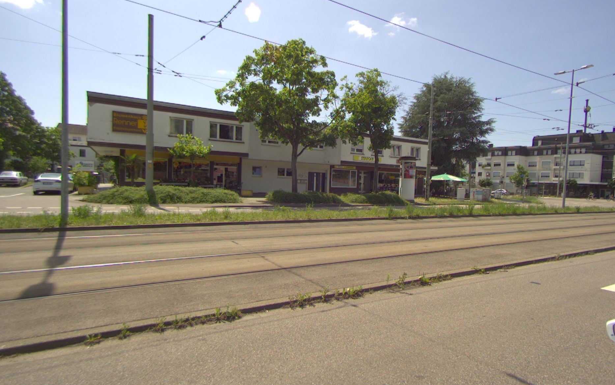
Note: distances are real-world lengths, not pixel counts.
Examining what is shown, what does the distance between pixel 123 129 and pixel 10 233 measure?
18477mm

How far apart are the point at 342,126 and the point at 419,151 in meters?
19.9

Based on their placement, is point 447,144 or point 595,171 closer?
point 447,144

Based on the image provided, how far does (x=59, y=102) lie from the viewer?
9186 mm

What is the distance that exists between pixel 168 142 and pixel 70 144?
55337 millimetres

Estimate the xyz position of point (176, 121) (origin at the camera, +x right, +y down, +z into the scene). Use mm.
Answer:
(-10668, -5537, 26387)

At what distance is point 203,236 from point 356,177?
3115cm

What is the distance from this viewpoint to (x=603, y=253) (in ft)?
28.0

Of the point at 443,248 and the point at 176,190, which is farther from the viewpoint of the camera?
the point at 176,190

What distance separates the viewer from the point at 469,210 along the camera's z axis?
17.5 m

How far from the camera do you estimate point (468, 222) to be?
13800 mm

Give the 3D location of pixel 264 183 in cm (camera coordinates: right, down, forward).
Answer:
(-425, -82, 3212)

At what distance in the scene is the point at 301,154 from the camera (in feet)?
104

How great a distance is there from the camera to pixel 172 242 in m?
7.30

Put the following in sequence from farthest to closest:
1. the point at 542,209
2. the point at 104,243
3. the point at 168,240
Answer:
the point at 542,209 > the point at 168,240 > the point at 104,243

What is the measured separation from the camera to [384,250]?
741 cm

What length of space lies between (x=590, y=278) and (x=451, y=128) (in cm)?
4675

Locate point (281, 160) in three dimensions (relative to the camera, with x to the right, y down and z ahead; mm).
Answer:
(-2661, -3108, 32958)

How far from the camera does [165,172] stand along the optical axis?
27.6 m

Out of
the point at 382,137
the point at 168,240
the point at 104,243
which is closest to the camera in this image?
the point at 104,243

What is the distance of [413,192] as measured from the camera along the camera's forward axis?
1425 inches

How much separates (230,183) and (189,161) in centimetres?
428

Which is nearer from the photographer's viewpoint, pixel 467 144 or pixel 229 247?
pixel 229 247
